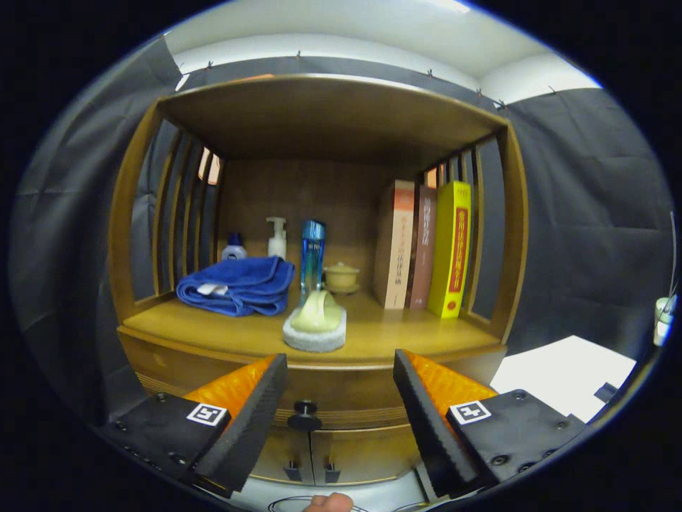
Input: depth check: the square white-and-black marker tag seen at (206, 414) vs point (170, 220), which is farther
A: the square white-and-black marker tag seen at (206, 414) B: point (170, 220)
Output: B
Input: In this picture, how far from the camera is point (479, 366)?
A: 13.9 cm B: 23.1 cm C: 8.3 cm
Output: B
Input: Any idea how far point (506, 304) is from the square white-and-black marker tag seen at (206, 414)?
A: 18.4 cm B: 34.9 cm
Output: B
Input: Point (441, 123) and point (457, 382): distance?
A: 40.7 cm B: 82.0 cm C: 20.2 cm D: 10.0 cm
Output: A
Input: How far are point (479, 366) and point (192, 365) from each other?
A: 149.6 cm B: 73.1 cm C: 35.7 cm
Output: C
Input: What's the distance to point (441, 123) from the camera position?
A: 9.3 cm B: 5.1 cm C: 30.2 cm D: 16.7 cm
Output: C
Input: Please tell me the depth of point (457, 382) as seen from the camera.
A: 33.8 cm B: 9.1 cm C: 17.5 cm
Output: B
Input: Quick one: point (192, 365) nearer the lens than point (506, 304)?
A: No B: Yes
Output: B
